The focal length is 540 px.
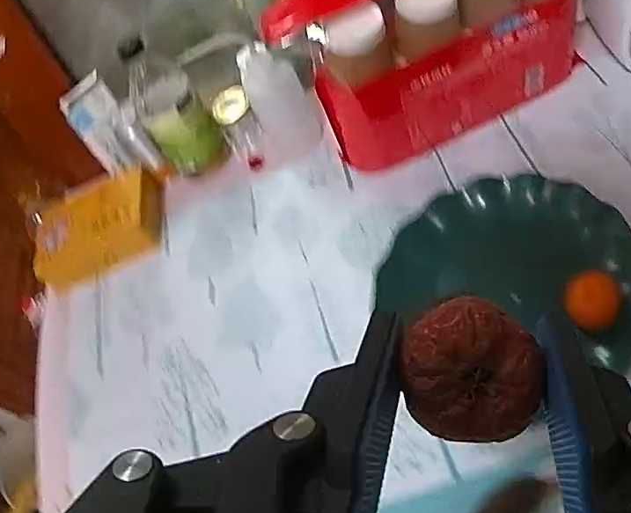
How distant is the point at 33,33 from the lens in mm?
567

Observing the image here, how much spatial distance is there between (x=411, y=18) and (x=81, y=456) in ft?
1.83

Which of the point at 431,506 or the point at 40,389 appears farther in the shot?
the point at 40,389

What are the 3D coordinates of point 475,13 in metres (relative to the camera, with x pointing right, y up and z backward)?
(0.136, 0.216, -0.432)

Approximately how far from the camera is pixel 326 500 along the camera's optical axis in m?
0.07

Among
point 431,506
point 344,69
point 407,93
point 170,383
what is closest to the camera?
point 431,506

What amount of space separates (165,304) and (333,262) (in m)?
0.20

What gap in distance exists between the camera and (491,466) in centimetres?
39.1

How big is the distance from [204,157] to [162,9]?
194 millimetres

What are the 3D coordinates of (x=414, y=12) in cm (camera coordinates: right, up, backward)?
(7.6, 20.5, -41.8)

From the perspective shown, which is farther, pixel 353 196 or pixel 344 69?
pixel 353 196

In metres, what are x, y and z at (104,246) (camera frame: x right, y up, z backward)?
(-0.258, 0.005, -0.623)

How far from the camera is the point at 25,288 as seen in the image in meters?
1.52

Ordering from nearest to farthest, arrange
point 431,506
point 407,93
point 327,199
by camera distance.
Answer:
point 431,506
point 407,93
point 327,199

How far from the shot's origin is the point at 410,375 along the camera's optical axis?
0.343 ft

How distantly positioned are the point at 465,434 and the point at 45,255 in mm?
665

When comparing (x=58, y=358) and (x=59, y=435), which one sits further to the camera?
(x=58, y=358)

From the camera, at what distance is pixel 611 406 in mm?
75

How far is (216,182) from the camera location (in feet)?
2.17

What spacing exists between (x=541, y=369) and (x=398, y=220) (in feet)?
1.46

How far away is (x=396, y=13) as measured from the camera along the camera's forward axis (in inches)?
16.78

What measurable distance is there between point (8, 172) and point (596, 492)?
1905mm

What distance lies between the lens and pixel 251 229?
60.1 cm
